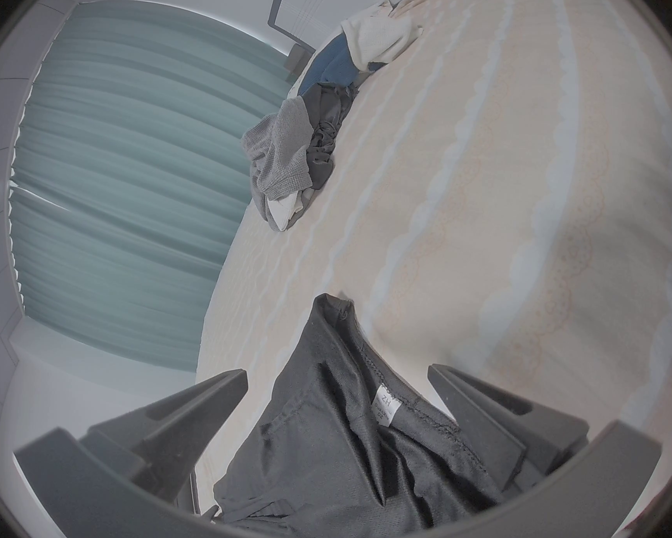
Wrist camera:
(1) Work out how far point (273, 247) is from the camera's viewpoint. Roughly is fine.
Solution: Around 40 centimeters.
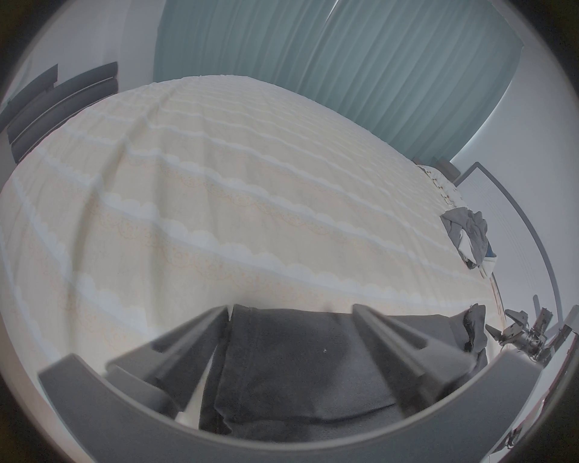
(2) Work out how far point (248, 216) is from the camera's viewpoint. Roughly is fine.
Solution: Around 15 centimeters.
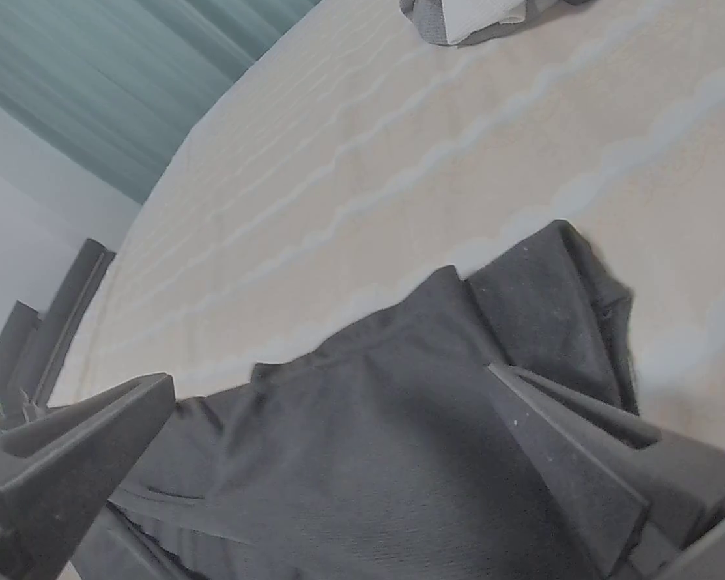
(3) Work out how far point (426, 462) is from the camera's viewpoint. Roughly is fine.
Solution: Around 13 centimeters.
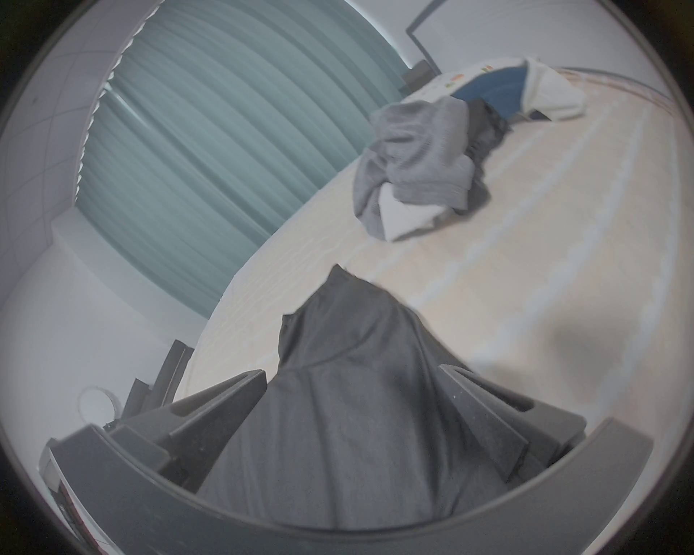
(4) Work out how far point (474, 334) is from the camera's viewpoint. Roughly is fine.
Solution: Around 12 centimeters.
